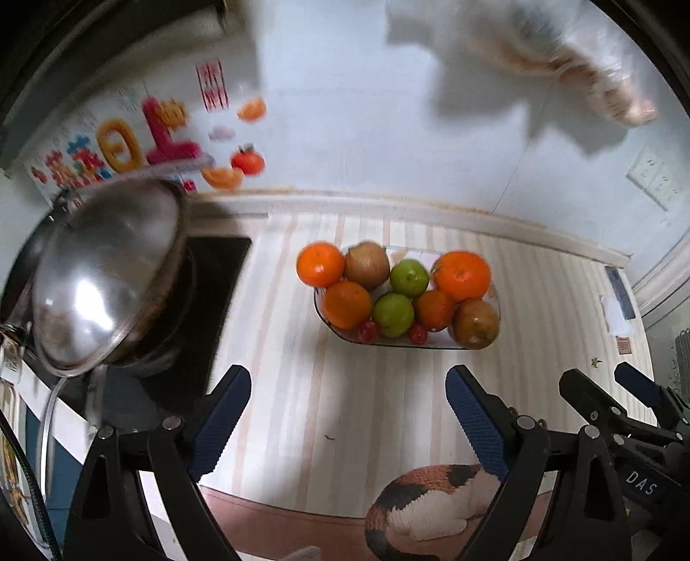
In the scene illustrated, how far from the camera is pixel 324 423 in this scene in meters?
0.29

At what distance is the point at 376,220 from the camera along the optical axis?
46.0 cm

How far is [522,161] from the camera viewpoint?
1.025ft

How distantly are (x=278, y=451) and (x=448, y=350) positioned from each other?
26.3 cm

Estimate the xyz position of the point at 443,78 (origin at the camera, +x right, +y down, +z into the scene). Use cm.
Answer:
(12.1, -26.8, 23.3)

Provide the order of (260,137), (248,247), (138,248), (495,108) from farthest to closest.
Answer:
(248,247) > (260,137) > (495,108) > (138,248)

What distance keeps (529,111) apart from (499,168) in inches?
4.56

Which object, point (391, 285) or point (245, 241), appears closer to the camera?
point (391, 285)

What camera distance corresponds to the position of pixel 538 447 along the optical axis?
0.05 metres

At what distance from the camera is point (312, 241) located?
0.43 m

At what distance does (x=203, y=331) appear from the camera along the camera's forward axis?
0.34 meters

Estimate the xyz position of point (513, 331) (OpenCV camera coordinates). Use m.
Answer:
(0.267, 0.062, 0.357)

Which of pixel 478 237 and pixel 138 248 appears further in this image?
pixel 478 237

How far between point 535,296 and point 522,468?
453mm

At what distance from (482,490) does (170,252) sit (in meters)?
0.48

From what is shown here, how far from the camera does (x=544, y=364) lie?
12.89 inches

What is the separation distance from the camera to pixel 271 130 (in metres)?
0.33
